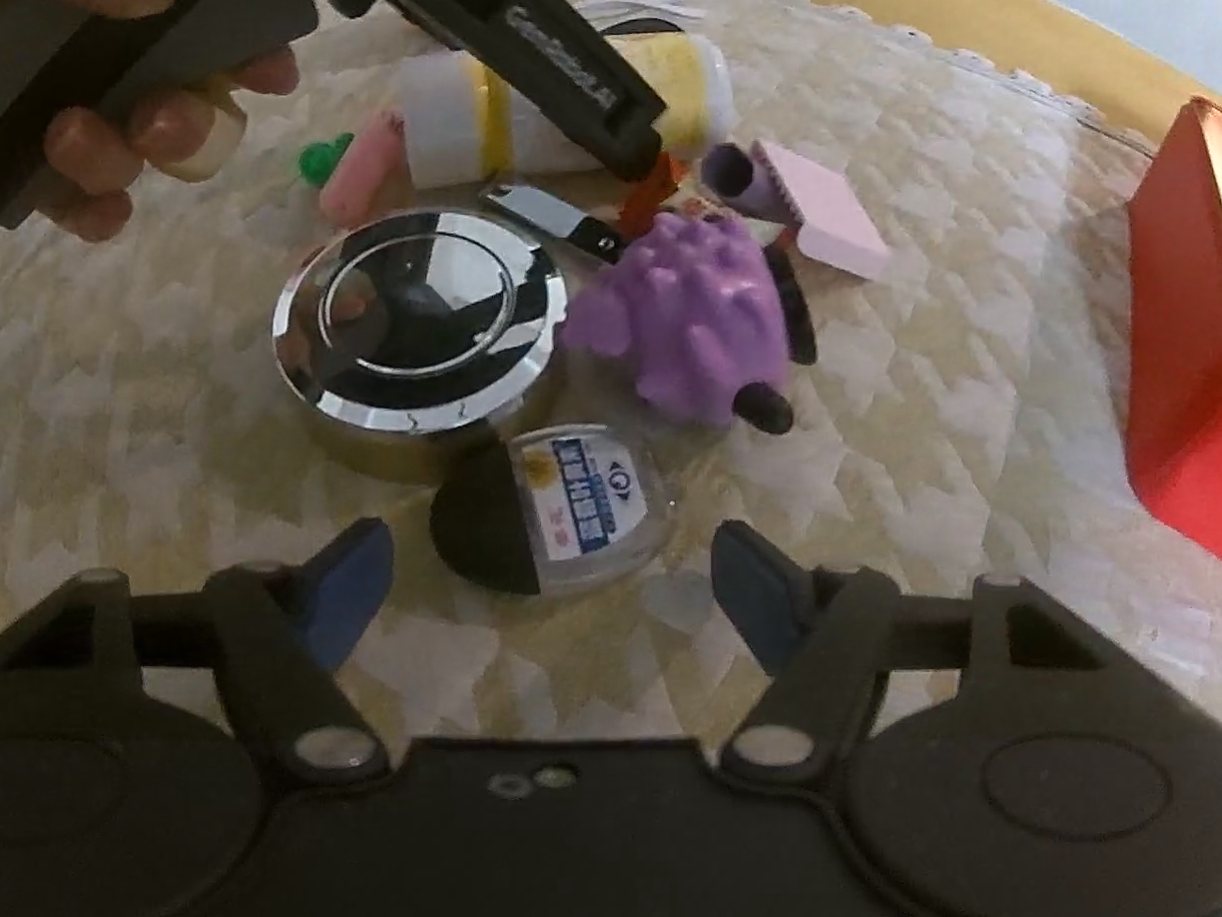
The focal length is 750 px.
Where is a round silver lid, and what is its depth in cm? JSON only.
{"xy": [420, 325], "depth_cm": 18.1}
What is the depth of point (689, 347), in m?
0.163
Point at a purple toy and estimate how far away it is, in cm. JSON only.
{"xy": [692, 312], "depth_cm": 16.4}
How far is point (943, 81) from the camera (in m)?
0.310
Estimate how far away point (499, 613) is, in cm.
16.2
